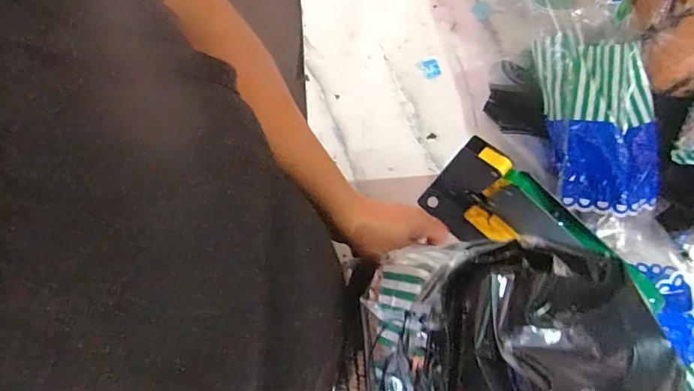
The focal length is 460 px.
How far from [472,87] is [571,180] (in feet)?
0.54

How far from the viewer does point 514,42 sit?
569 mm

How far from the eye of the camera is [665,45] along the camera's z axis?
0.51 meters

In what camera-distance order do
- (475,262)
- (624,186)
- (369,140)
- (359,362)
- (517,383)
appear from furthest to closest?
(369,140) → (624,186) → (359,362) → (475,262) → (517,383)

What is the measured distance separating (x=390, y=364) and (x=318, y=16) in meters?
0.45

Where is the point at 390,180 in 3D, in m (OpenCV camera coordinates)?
(0.051, -0.017, 0.543)

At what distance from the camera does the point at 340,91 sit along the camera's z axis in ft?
1.85

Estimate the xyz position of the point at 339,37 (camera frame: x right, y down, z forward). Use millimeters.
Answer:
(-10, -198, 578)

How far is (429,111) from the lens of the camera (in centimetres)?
56.0

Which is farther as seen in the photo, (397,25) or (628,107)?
(397,25)

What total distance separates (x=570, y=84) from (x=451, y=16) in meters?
0.18

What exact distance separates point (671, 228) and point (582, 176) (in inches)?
5.64

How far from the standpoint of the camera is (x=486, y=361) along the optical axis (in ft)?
0.77

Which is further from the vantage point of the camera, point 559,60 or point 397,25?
point 397,25

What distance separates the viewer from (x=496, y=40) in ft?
1.89

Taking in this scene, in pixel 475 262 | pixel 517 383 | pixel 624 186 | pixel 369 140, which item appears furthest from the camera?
pixel 369 140

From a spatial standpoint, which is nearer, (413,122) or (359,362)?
(359,362)

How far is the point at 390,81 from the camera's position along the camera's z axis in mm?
566

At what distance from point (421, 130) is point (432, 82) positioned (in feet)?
0.22

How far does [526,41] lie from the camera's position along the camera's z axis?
1.847 feet

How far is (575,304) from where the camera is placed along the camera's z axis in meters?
0.23

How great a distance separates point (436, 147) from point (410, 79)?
9.1 cm

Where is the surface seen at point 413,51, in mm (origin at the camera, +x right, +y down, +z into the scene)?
(83, -179, 574)
